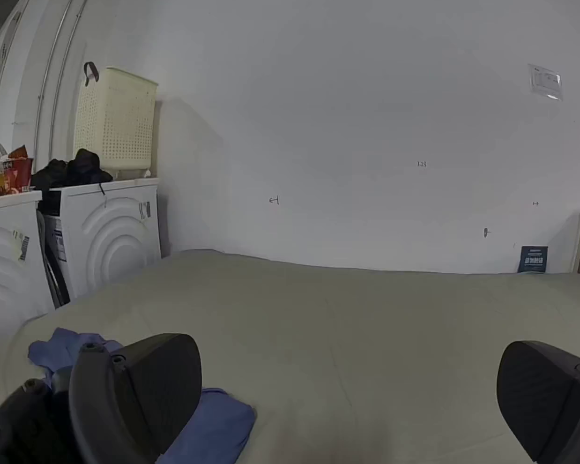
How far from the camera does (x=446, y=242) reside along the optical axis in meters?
1.023

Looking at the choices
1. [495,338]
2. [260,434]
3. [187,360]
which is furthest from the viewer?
[495,338]

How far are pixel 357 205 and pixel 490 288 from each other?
0.651 meters

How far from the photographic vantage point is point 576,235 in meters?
0.791

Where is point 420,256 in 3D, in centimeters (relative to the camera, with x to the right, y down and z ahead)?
(56.7, 11.5, 106.6)

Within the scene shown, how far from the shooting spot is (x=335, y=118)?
1051mm

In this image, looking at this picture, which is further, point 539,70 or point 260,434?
point 539,70

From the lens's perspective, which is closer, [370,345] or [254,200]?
[370,345]

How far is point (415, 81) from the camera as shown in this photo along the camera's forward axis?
3.025ft

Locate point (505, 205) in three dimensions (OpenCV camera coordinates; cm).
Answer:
(95.7, -11.3, 91.2)

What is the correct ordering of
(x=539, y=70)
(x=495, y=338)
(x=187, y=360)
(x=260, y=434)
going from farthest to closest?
(x=539, y=70) → (x=495, y=338) → (x=260, y=434) → (x=187, y=360)

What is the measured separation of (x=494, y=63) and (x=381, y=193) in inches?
33.60

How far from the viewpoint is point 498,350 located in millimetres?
448

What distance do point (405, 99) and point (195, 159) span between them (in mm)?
1030

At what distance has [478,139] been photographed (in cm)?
89.5

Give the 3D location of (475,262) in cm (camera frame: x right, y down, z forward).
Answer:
(83.5, 15.5, 100.1)

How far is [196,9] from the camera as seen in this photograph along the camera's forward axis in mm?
1113

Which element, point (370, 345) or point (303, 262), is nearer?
point (370, 345)

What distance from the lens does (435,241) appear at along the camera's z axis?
1.036 m

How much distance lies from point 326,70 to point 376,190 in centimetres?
58.2

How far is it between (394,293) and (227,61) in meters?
1.276

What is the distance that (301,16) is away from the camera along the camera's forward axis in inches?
38.86

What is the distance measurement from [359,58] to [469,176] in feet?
2.362
